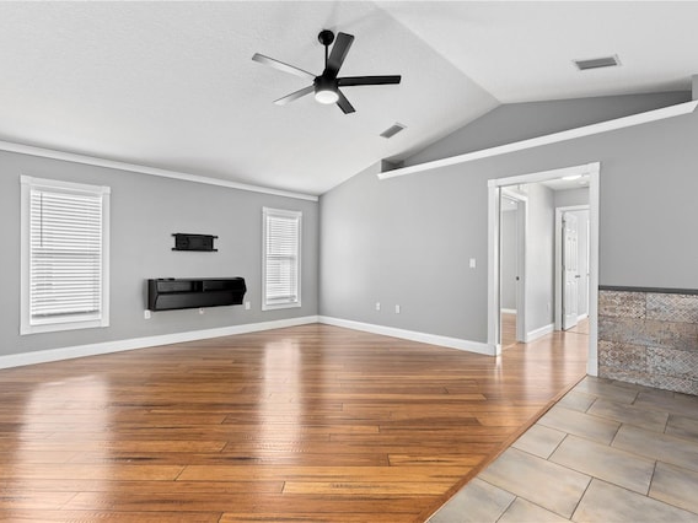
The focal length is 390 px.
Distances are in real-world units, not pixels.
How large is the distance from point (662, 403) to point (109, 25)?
17.2ft

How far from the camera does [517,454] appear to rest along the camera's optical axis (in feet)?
7.76

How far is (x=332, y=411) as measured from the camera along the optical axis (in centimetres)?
304

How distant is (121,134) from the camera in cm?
432

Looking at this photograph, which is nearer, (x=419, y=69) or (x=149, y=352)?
(x=419, y=69)

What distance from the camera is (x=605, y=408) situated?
3116 mm

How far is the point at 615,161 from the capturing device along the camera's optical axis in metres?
3.91

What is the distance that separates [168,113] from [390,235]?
3.46m

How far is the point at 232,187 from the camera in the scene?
6.20 metres

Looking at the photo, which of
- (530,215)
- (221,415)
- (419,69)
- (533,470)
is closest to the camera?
(533,470)

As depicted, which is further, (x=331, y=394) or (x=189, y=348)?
(x=189, y=348)

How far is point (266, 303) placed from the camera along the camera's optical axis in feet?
21.8

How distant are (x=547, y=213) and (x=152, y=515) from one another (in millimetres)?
6712

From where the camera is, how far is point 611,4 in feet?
8.71

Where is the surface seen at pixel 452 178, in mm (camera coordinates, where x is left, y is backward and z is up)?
(-1431, -5304, 1142)

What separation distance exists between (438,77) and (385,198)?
7.52ft

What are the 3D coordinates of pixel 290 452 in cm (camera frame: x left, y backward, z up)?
(36, -239, -118)

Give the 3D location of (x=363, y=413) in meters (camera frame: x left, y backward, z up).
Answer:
(-0.11, -3.02, -1.19)

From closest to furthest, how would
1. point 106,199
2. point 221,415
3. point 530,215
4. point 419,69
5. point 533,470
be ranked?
point 533,470 < point 221,415 < point 419,69 < point 106,199 < point 530,215

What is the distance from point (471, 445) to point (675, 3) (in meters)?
3.23

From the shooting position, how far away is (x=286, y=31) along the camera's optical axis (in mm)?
3125

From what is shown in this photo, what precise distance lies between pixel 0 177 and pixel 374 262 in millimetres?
4805

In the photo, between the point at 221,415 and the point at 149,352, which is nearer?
the point at 221,415
